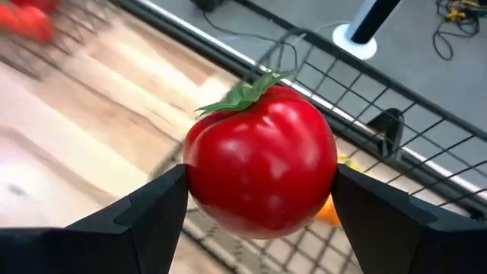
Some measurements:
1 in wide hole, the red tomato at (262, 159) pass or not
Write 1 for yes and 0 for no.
0
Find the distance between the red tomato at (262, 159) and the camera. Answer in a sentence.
Relative to the camera, the red tomato at (262, 159) sits at a depth of 8.6 cm.
